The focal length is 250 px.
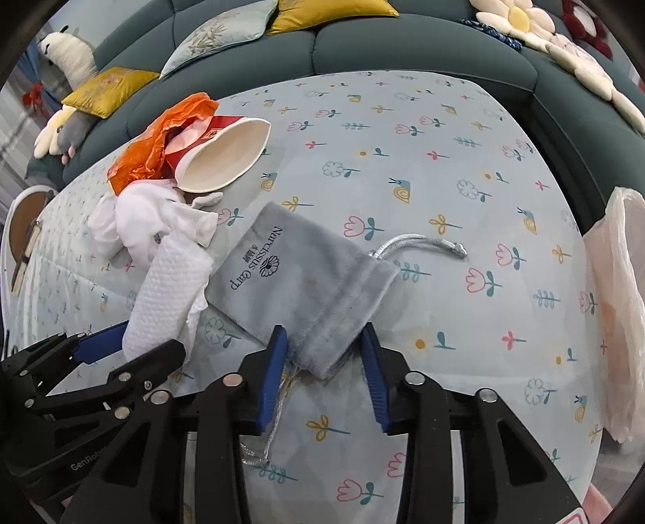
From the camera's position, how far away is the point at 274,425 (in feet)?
0.37

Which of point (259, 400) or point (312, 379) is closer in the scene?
point (259, 400)

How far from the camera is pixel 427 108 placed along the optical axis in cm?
19.0

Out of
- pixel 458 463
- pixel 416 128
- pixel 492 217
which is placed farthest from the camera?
pixel 416 128

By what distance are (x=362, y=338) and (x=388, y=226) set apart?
70 millimetres

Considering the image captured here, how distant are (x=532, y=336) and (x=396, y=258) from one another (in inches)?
3.83

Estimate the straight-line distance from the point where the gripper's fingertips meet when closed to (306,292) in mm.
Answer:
28

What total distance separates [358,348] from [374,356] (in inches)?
1.08

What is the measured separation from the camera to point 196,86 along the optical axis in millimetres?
521

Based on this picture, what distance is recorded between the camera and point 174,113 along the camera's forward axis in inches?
6.03

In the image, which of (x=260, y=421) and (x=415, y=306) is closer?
(x=260, y=421)

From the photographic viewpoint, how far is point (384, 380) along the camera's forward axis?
0.260 ft

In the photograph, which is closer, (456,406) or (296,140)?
(456,406)

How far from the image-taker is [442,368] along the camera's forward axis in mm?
110

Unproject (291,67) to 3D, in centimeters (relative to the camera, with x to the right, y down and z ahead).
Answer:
(-8.8, -54.5, 50.2)

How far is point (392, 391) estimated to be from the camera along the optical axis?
75 millimetres

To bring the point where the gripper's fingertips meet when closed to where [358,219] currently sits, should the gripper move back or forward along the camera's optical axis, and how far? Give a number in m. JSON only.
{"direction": "forward", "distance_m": 0.022}

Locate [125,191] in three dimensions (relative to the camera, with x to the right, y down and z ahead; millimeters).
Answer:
(-158, -64, 144)

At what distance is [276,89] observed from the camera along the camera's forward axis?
24.8 centimetres

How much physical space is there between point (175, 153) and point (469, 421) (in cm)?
26.3

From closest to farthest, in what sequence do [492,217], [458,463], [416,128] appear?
[458,463], [492,217], [416,128]

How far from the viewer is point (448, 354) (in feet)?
0.37

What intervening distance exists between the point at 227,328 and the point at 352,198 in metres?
0.11

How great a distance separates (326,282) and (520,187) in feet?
0.55

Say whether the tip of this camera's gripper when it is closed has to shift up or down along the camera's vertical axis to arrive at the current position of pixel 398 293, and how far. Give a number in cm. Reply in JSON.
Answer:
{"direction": "up", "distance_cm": 2.5}

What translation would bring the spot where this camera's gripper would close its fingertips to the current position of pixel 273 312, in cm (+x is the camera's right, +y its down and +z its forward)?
(-3.0, -1.4, 0.7)

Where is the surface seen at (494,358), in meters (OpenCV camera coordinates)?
(0.091, 0.046, 0.105)
